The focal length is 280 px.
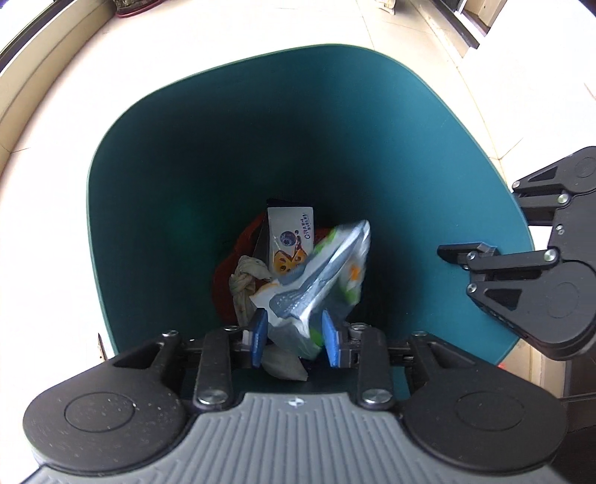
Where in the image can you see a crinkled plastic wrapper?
[320,282]

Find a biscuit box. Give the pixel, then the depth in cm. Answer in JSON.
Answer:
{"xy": [290, 238], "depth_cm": 29.9}

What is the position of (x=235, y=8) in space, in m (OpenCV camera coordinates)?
(-0.174, -0.711, 0.599)

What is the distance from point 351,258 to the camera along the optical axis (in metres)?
0.187

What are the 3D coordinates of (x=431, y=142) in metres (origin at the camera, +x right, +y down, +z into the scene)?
(0.092, -0.070, 0.164)

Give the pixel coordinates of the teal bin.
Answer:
[168, 156]

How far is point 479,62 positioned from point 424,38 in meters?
0.227

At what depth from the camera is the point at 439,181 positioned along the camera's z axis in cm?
17.4

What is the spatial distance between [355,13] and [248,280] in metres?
0.847

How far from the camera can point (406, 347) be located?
0.297 ft

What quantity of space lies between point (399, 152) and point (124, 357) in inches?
8.43

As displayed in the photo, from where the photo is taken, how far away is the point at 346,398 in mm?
61

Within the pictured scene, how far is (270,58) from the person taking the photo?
0.146m

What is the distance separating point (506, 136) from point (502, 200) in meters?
0.483

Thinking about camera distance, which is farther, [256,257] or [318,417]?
[256,257]

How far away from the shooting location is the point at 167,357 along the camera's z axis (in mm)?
77

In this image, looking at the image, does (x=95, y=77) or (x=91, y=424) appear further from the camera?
(x=95, y=77)

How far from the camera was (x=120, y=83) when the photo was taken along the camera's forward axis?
48.8 centimetres

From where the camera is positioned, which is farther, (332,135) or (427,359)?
(332,135)

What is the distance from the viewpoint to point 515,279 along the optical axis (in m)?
0.111
